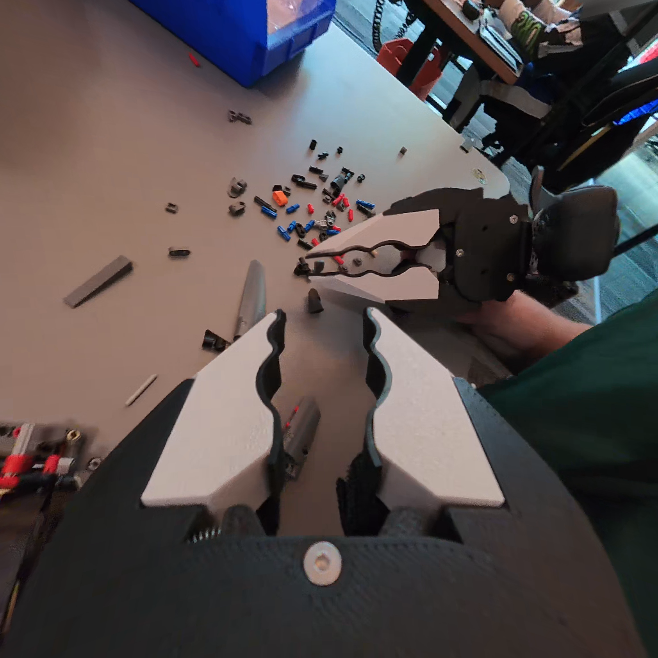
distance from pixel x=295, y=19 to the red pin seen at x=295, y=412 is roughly four hundred sixty-two millimetres
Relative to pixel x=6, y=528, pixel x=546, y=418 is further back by one hundred fifteen millimetres.
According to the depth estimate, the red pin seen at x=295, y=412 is two hundred thirty-two millimetres from the camera.
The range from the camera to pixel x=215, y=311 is two hundred forty-seven millimetres.
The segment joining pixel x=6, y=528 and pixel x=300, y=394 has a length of one hundred sixty-eight millimetres.
